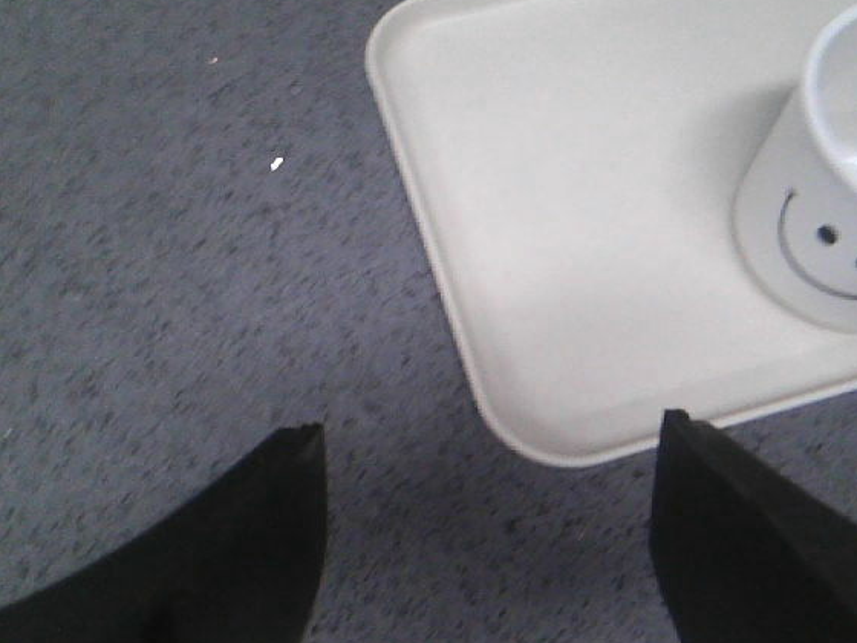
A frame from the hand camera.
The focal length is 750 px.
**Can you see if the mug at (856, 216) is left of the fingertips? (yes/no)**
No

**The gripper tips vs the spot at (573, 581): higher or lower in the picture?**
Higher

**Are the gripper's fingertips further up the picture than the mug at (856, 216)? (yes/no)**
No

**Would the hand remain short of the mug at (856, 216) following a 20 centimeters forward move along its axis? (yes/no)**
No

